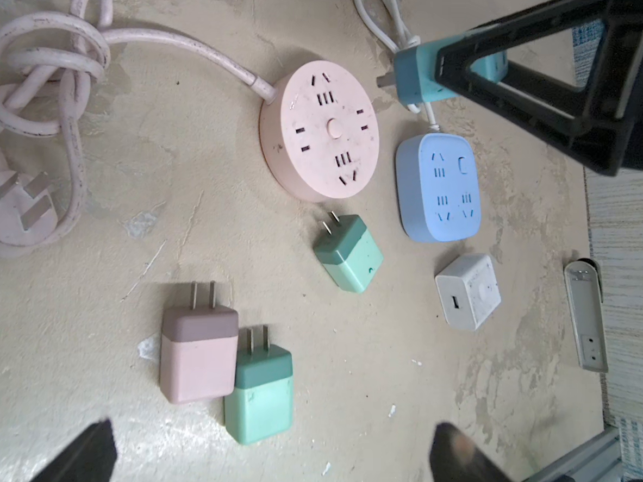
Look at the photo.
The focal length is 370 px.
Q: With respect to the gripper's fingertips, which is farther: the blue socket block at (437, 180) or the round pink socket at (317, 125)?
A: the blue socket block
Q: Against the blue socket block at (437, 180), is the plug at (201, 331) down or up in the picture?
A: down
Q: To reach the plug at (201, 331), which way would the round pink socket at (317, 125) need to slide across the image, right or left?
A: left
